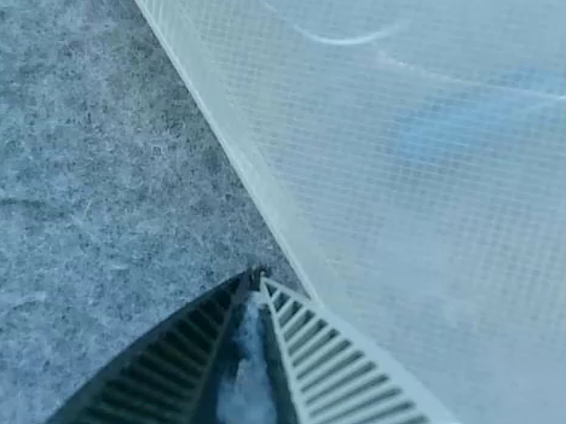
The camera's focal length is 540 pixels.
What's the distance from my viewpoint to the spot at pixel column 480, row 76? 5.7 inches
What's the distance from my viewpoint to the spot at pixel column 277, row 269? 5.9 inches
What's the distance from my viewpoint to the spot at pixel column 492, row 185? 5.6 inches
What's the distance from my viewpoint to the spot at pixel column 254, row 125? 6.0 inches
